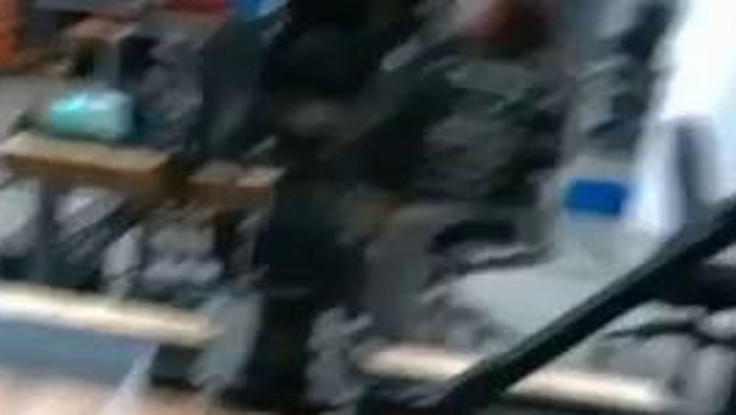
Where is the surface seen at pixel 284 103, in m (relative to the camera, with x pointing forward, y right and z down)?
(0.477, -0.046, -0.054)

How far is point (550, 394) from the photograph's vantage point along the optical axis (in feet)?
2.597

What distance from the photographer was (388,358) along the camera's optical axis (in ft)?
2.497

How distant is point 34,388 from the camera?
656mm

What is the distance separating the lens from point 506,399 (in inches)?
30.13

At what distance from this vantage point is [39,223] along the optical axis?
1.760m

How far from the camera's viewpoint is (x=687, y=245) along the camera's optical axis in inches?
27.83

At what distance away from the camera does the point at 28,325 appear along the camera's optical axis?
0.697 metres

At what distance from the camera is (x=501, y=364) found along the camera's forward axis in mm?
733

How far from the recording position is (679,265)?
710 mm
